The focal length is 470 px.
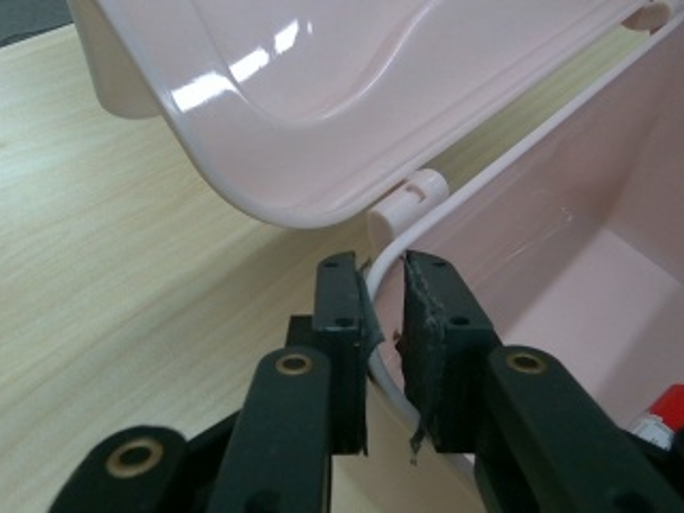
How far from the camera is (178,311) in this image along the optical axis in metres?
0.224

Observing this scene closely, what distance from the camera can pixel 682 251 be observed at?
0.247 meters

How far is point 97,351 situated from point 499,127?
0.908 ft

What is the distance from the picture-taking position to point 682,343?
24.4 cm

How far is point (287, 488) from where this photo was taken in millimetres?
50

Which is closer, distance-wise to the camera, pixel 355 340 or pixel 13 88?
pixel 355 340

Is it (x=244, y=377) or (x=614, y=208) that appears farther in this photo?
(x=614, y=208)

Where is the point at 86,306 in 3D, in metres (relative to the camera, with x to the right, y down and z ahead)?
(-0.122, 0.024, 0.221)

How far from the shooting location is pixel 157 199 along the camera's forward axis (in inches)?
10.11

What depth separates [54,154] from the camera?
266 mm

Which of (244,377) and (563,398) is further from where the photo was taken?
(244,377)

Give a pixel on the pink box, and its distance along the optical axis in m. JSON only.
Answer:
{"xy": [640, 246], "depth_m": 0.261}

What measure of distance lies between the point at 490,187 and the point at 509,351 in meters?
0.076

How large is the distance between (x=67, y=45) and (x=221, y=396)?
269 mm

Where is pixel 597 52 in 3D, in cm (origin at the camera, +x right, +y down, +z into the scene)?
(21.1, -16.9, 37.9)

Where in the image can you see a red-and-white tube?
[678,405]

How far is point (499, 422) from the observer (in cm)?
6.5

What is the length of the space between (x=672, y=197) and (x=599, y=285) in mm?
57

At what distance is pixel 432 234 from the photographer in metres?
0.126
